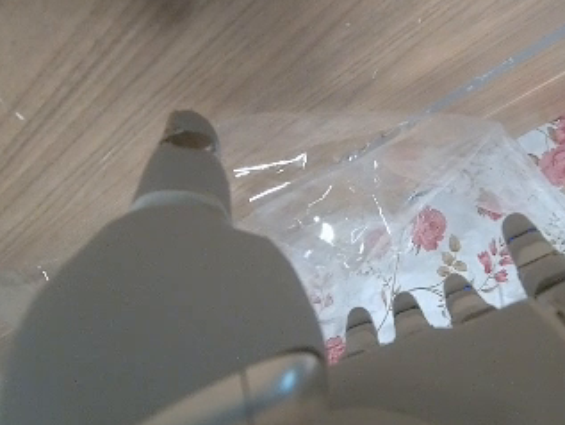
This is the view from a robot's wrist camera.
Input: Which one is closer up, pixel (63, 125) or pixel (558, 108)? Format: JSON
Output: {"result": "pixel (63, 125)"}
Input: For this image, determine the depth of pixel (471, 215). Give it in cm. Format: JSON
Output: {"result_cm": 56.6}
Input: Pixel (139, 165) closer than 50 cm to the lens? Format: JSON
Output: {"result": true}
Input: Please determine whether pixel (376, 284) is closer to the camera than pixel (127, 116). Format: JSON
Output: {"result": false}
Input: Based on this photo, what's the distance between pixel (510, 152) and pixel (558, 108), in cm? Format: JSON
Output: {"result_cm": 9.2}
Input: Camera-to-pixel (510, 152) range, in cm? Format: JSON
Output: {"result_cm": 52.8}
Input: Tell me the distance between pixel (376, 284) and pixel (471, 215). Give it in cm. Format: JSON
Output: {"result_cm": 19.1}
